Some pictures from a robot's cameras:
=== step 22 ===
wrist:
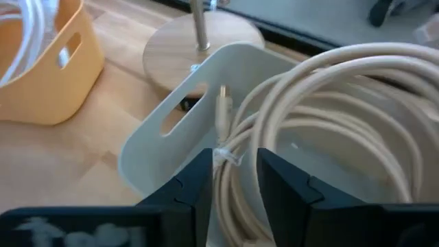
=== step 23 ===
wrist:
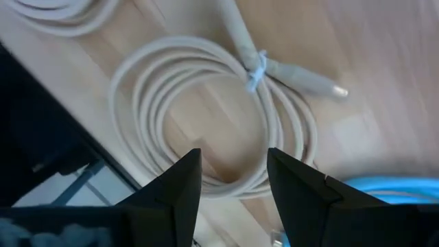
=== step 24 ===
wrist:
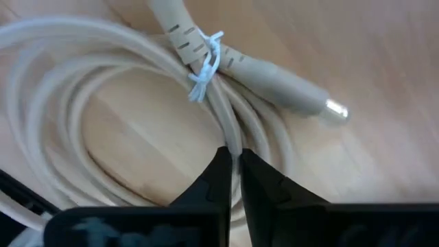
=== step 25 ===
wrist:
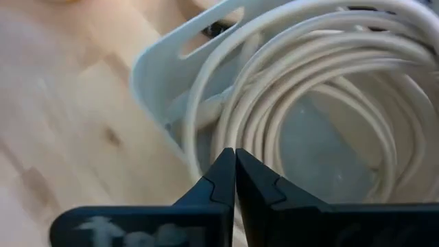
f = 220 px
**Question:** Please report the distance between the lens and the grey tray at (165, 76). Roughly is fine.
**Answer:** I'd say 15 centimeters.

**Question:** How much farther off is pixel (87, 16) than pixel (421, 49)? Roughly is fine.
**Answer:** Roughly 9 centimeters farther from the camera.

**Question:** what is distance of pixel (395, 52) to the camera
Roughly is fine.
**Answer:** The depth is 13 centimeters.

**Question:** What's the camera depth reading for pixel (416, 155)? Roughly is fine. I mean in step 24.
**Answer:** 10 centimeters, roughly.

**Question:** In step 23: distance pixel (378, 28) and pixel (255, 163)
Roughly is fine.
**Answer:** The distance is about 13 centimeters.

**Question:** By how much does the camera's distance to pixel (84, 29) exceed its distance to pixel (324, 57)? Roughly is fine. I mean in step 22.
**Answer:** Roughly 10 centimeters farther from the camera.

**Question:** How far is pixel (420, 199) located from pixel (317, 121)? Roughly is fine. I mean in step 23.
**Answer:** Somewhere around 9 centimeters.

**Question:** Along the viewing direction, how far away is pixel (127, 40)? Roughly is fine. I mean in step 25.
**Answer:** 22 centimeters from the camera.

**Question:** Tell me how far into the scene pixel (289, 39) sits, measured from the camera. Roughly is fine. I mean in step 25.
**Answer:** Looks like 14 centimeters.

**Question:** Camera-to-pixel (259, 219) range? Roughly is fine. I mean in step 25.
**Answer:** Looks like 7 centimeters.

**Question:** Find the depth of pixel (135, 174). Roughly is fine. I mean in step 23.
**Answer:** Close to 25 centimeters.

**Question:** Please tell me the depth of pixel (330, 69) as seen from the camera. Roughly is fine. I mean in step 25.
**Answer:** I'd say 14 centimeters.

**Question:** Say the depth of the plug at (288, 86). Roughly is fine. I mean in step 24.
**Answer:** Its depth is about 9 centimeters.

